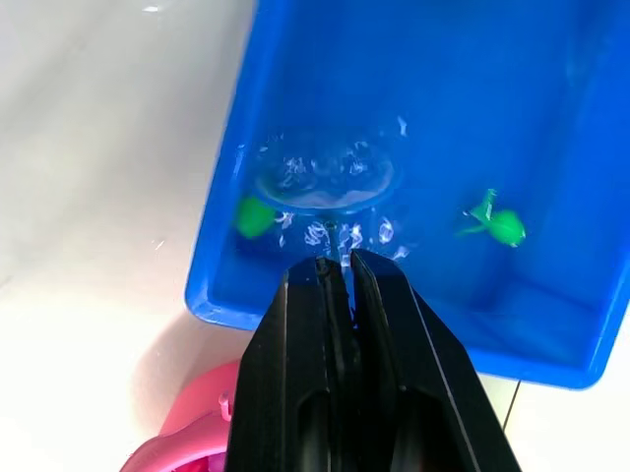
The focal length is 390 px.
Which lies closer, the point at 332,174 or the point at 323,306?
the point at 323,306

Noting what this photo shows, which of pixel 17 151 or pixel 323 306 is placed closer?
pixel 323 306

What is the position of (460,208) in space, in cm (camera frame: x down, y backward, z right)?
(-1.6, -23.3, 8.6)

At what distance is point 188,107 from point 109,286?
0.397 ft

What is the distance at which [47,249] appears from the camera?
0.230m

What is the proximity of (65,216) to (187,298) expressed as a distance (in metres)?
0.132

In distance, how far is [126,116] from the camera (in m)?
0.226

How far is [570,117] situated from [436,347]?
240mm

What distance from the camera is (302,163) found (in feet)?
0.667

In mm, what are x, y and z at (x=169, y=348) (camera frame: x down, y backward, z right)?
(74, -249, -95)

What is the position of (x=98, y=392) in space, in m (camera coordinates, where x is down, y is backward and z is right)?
(0.103, -0.249, -0.142)

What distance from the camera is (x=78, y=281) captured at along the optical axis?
236 mm

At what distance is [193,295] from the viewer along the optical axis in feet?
0.494

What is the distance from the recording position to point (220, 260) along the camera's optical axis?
0.156 m

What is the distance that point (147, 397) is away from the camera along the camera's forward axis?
253mm

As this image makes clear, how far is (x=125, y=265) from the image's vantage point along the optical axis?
0.783 ft

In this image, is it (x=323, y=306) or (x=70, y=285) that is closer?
(x=323, y=306)

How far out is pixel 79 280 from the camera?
0.236 meters

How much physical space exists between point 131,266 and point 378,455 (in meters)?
0.218

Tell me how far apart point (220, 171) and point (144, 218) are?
0.115 metres

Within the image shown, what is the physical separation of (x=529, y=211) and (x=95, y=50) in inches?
10.82
